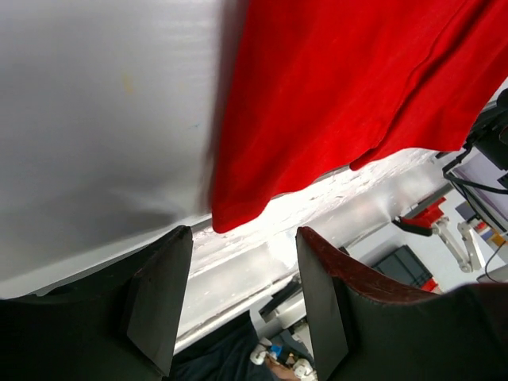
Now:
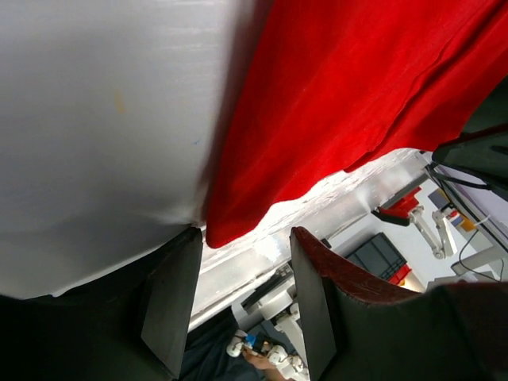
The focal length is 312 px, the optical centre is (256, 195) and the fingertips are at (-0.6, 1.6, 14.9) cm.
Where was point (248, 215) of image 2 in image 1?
[250, 202]
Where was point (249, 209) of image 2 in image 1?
[250, 196]
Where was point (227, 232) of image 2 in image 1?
[231, 217]
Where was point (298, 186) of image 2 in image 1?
[299, 177]
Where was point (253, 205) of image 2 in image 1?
[254, 192]
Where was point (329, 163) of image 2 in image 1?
[330, 157]
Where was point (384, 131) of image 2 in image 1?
[385, 127]
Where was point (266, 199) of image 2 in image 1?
[266, 187]
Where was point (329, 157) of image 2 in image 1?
[329, 150]
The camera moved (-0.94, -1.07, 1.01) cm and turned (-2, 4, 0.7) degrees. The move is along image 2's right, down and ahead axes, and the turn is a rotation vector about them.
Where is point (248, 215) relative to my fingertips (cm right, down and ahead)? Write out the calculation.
In image 1: (250, 202)
Lens distortion: small
Corrected for the turn = (250, 202) rotated by (2, -4, -0.7) degrees = (228, 191)
Shift in y = 191 - 215 = -24 px
Pixels from centre = 191 - 195 = -4 px
Depth = (focal length · move down - pixels from centre · move ahead) / shift = (312 · (-1.07) - (-4) · 1.01) / (-24) = (-333.84 - (-4.04)) / (-24) = -329.8 / (-24) = 13.7 cm
Right of the camera = (x - centre x) · depth / focal length = (248 - 256) · 13.7 / 312 = -0.4 cm
Down from the camera = (y - centre y) · depth / focal length = (215 - 195) · 13.7 / 312 = 0.9 cm
Offset = (right, down, depth) - fingertips = (-0.4, 0.9, 13.7) - (-0.6, 1.6, 14.9) = (0.2, -0.7, -1.2) cm
Between the fingers? maybe
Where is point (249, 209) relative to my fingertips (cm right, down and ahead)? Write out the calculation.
In image 1: (250, 196)
Lens distortion: small
Corrected for the turn = (250, 196) rotated by (2, -4, -0.7) degrees = (228, 185)
Shift in y = 185 - 209 = -24 px
Pixels from centre = 185 - 195 = -10 px
Depth = (focal length · move down - pixels from centre · move ahead) / shift = (312 · (-1.07) - (-10) · 1.01) / (-24) = (-333.84 - (-10.1)) / (-24) = -323.74 / (-24) = 13.5 cm
Right of the camera = (x - centre x) · depth / focal length = (249 - 256) · 13.5 / 312 = -0.3 cm
Down from the camera = (y - centre y) · depth / focal length = (209 - 195) · 13.5 / 312 = 0.6 cm
Offset = (right, down, depth) - fingertips = (-0.3, 0.6, 13.5) - (-0.6, 1.6, 14.9) = (0.3, -1.0, -1.4) cm
Between the fingers? maybe
